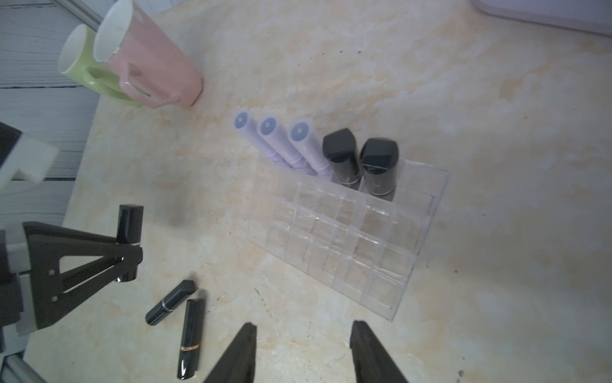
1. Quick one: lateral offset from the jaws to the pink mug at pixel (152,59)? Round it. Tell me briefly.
Maybe 8 inches left.
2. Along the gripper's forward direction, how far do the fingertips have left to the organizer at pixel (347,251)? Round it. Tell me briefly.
4 inches forward.
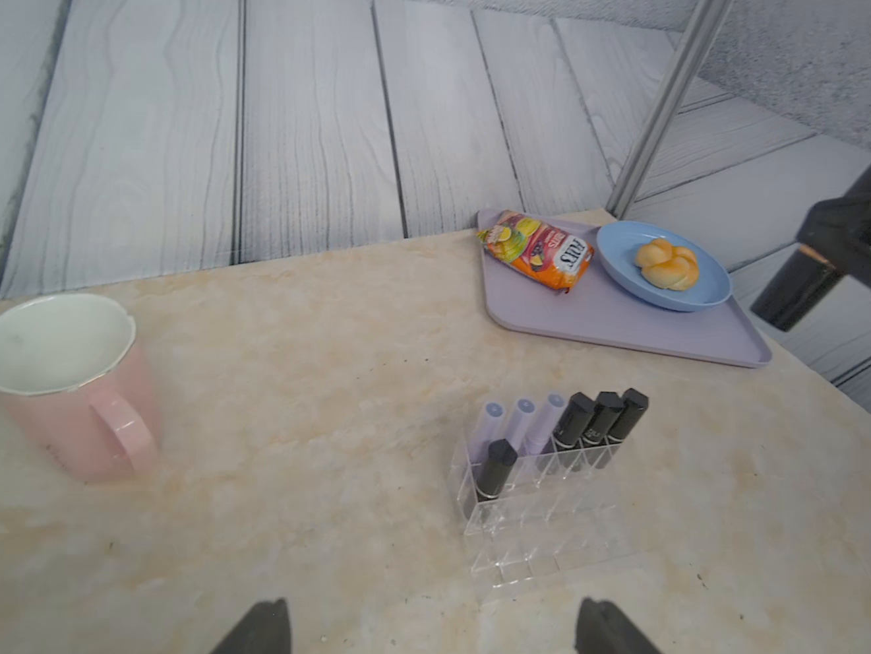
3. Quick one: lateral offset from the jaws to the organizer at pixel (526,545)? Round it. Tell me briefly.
Maybe 3 inches right.
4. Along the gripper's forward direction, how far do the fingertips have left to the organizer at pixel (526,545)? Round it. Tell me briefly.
7 inches forward.
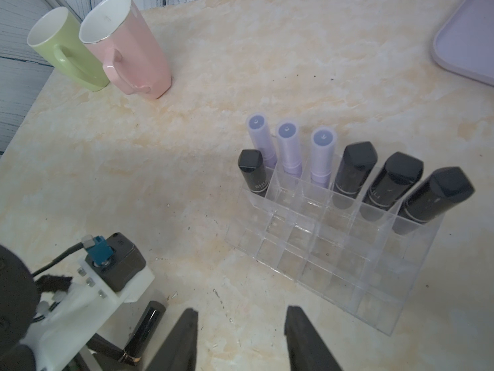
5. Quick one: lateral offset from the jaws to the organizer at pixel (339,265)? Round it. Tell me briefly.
Maybe 4 inches right.
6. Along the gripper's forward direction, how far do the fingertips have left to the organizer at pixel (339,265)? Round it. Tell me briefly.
4 inches forward.
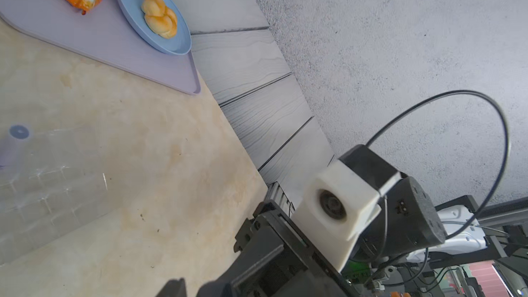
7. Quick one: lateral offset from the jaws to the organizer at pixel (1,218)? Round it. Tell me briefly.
Maybe 10 inches left.
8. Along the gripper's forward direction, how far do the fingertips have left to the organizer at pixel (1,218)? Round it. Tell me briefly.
5 inches forward.
